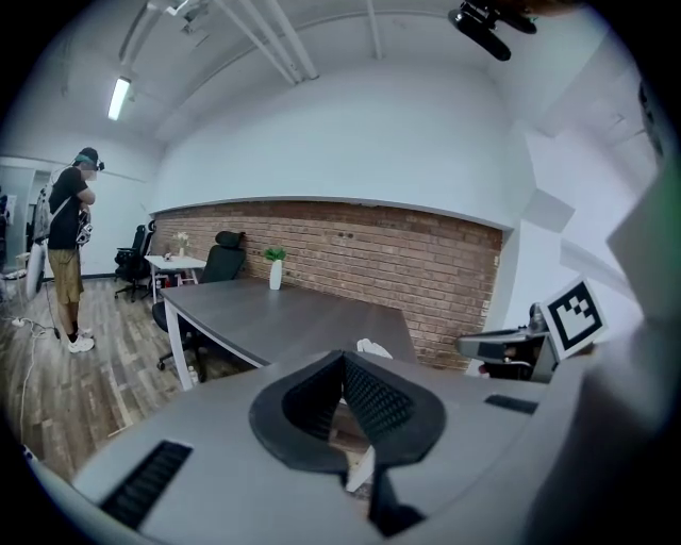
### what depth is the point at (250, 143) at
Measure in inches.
47.0

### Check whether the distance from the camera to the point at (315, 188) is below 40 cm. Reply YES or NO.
NO.

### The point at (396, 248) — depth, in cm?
103.9

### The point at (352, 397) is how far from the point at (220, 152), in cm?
232.7

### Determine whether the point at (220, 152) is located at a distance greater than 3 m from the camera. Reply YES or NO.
NO.

